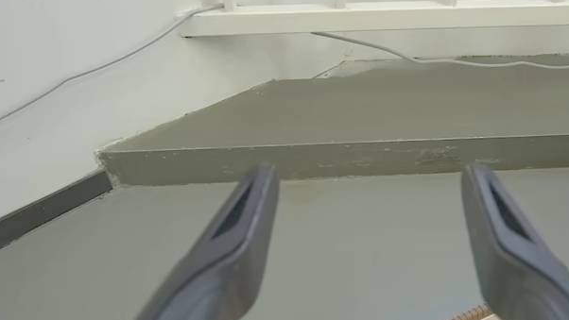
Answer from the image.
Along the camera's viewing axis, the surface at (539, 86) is 88.2 cm out.
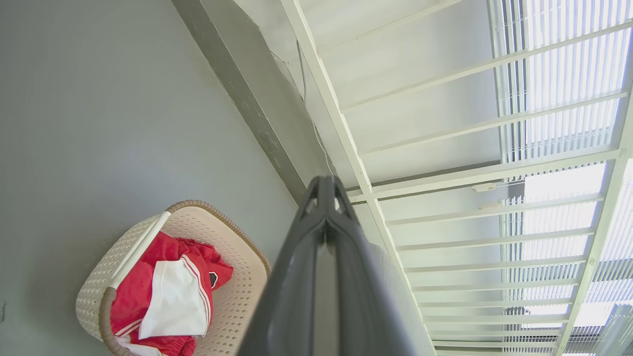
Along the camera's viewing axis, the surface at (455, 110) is 85.0 cm out.
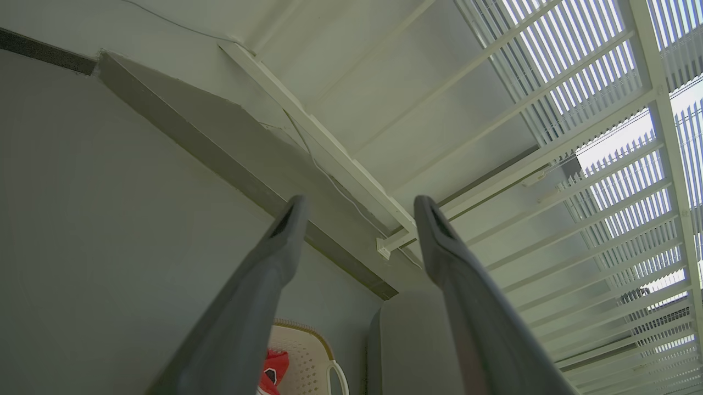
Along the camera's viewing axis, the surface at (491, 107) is 85.7 cm out.
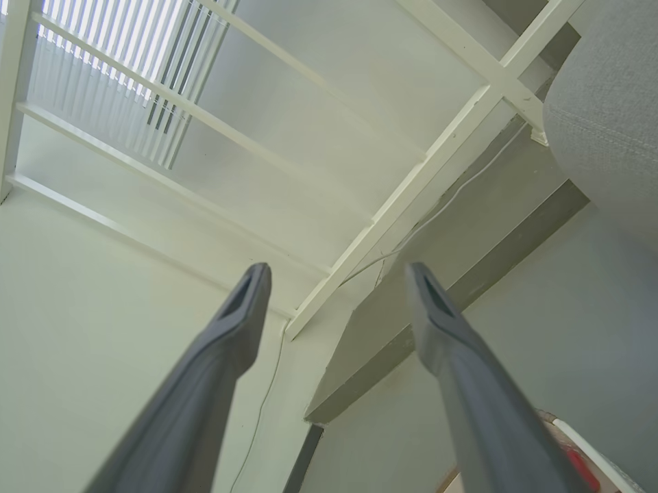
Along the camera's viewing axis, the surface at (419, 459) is 68.4 cm out.
